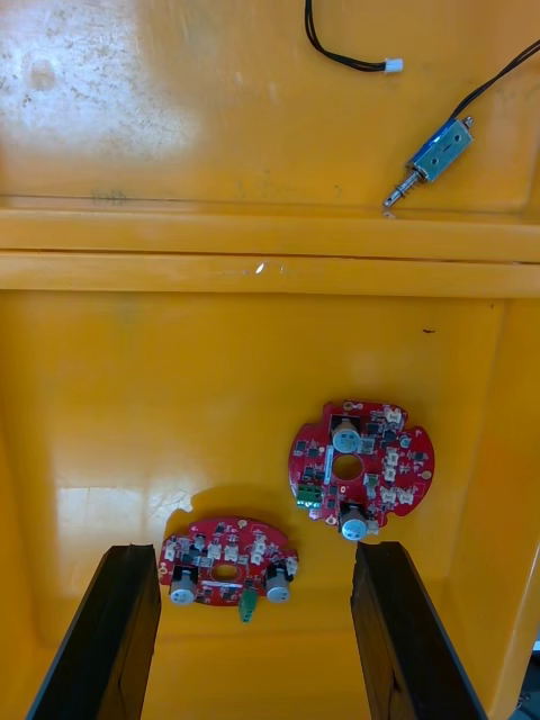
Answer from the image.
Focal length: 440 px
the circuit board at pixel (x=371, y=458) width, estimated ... 9.1 centimetres.
